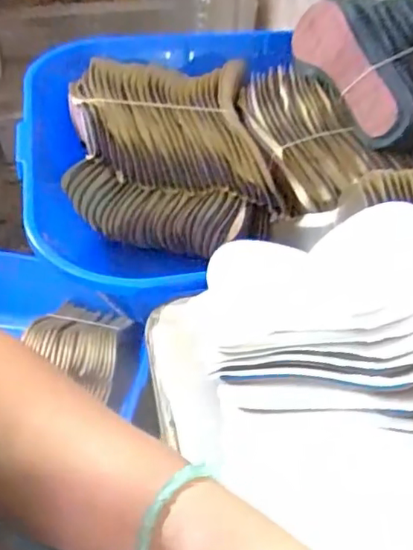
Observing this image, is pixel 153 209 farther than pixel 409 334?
Yes

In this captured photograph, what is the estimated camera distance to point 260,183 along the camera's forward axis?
0.754 meters

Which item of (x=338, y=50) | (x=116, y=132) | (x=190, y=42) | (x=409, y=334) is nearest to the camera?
(x=409, y=334)

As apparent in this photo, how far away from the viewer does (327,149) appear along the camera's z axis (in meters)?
0.781

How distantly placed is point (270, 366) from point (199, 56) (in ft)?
2.150

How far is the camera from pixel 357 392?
432mm

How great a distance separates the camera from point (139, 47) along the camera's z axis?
3.031 ft

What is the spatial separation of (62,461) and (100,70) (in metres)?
0.641

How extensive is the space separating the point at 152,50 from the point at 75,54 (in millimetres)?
122

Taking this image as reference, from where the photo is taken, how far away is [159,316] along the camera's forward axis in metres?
0.545

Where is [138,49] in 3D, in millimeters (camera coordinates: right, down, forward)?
(-106, -350, 934)

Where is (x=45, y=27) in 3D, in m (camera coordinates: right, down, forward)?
(-0.518, -0.796, 1.947)

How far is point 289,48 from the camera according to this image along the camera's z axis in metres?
0.879

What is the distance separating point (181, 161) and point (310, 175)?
0.562 ft

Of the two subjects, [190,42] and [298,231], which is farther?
[190,42]

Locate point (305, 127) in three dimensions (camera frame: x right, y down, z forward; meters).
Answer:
(0.134, -0.198, 0.794)

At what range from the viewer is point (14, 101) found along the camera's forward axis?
1.732 m

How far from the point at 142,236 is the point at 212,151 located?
0.465 feet

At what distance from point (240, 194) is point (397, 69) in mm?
246

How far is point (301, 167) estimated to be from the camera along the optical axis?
77.3 cm

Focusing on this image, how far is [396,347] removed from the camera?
0.451 metres

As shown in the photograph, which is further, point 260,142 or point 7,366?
point 260,142

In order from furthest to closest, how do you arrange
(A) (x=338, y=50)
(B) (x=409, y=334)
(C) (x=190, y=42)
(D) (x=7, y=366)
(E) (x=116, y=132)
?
(C) (x=190, y=42) > (A) (x=338, y=50) > (E) (x=116, y=132) > (B) (x=409, y=334) > (D) (x=7, y=366)
